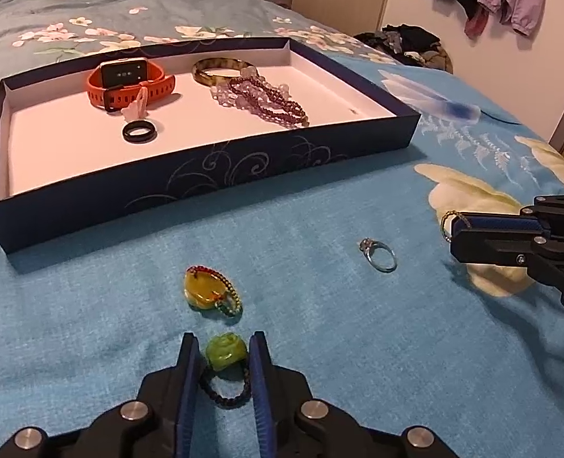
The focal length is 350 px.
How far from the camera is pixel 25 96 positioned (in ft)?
0.734

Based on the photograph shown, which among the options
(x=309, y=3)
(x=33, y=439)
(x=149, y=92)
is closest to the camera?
(x=33, y=439)

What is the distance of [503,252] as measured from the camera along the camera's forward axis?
148 mm

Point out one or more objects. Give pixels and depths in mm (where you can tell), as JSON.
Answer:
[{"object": "yellow pendant", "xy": [210, 290], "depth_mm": 135}, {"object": "black ring", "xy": [140, 132]}, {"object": "green bead charm", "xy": [225, 350], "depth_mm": 118}, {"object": "amber bangle", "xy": [218, 69]}, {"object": "navy tray", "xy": [195, 184], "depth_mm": 178}, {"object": "silver ring", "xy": [378, 254]}]

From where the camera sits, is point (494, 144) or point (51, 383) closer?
point (51, 383)

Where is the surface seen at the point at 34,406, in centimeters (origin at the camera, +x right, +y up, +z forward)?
(-8.6, -6.3, 8.9)

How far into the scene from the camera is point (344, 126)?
0.697ft

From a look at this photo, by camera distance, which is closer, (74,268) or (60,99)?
(74,268)

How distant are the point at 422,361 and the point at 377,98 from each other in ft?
0.752

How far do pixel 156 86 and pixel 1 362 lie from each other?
0.218 m

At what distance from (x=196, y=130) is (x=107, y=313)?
146 mm

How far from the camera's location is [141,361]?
0.376 ft

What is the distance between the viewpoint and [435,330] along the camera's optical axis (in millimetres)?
154

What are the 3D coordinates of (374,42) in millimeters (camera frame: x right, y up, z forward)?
(510, 955, 1589)

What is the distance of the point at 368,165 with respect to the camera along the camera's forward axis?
24.1cm

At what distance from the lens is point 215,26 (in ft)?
2.684

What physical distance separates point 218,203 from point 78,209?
2.83 inches

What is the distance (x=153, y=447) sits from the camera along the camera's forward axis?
0.211 feet
